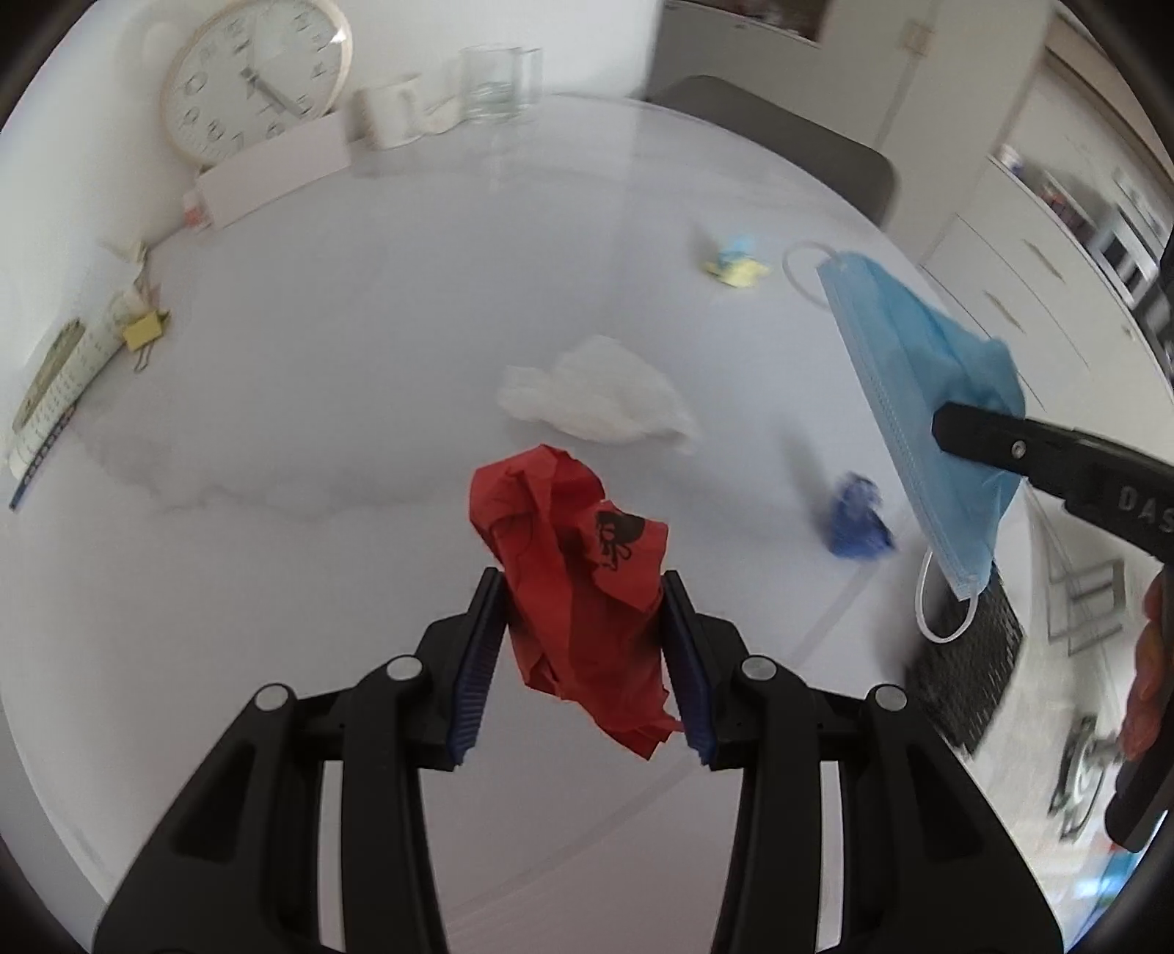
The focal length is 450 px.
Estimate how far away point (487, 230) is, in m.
0.354
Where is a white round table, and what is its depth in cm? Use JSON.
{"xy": [331, 412], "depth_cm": 25.8}
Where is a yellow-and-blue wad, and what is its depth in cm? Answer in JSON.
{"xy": [734, 265], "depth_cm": 33.4}
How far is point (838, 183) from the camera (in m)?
0.507
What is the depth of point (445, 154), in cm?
43.1
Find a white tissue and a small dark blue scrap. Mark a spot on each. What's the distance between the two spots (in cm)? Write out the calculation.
White tissue: pixel (595, 401), depth ≈ 24.9 cm
Small dark blue scrap: pixel (855, 518), depth ≈ 23.1 cm
Difference in the image plane ≈ 16.8 cm
Depth difference = 24.9 − 23.1 = 1.8 cm
Straight-line distance = √(difference in the image plane² + depth difference²) = √(16.8² + 1.8²) = 16.9 cm
